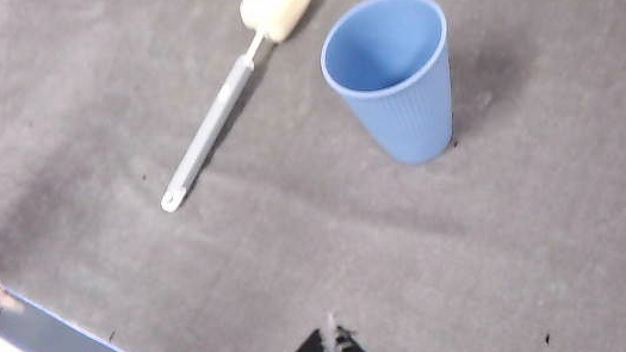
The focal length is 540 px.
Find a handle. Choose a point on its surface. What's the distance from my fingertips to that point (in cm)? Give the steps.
Where the fingertips would meet: pixel (329, 343), depth ≈ 13.4 cm
Handle: pixel (192, 162), depth ≈ 49.8 cm
Ahead = object depth − fingertip depth = 49.8 − 13.4 = 36.4 cm
Right of the fingertips ≈ -12.7 cm
Down from the fingertips ≈ -9.7 cm
Straight-line distance = √(ahead² + right² + down²) = √(36.4² + (-12.7)² + (-9.7)²) = 39.8 cm
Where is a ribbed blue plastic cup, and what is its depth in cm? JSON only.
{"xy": [385, 50], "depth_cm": 38.9}
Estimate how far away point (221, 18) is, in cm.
57.9
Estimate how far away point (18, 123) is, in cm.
63.8
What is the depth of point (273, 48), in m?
0.535
